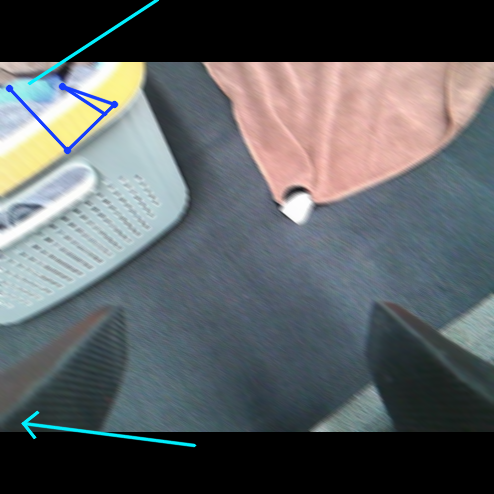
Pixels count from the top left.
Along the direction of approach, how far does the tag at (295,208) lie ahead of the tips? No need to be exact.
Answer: 10 in
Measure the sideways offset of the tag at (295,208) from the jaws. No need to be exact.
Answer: Right: 2 in
